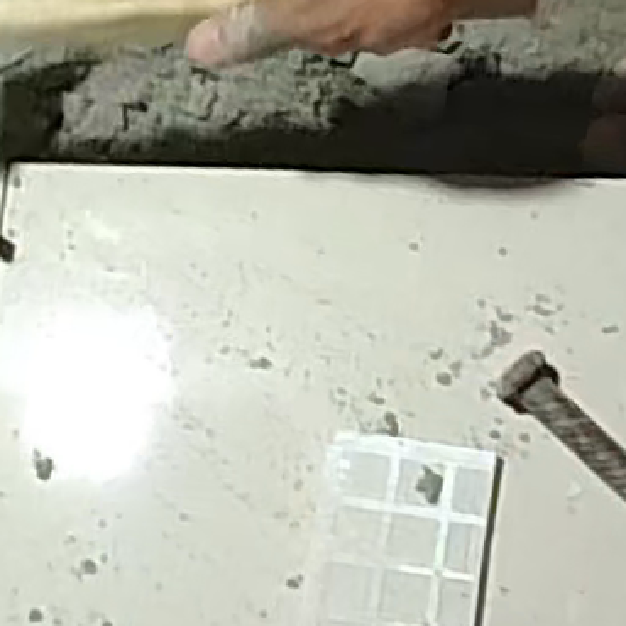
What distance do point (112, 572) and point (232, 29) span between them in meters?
0.24

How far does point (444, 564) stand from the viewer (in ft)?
1.69

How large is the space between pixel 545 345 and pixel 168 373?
172 mm

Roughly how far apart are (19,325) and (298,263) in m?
0.13

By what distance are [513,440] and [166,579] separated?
0.537 feet

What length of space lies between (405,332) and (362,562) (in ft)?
0.35

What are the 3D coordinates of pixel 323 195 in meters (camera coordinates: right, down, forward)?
(0.006, -0.055, 0.579)

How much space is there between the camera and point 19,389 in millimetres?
565

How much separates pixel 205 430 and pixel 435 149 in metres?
0.20

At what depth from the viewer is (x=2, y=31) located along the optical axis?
1.695 ft

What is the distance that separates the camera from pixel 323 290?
0.57 meters

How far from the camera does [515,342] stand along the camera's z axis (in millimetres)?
548

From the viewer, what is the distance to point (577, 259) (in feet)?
1.82

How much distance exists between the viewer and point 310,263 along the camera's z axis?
570 millimetres

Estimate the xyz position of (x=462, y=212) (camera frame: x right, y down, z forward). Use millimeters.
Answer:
(70, -47, 567)

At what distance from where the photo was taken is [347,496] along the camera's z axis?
52.7cm

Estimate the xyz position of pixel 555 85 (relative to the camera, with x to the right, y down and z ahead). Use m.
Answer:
(0.127, -0.119, 0.631)

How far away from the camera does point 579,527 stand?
524mm
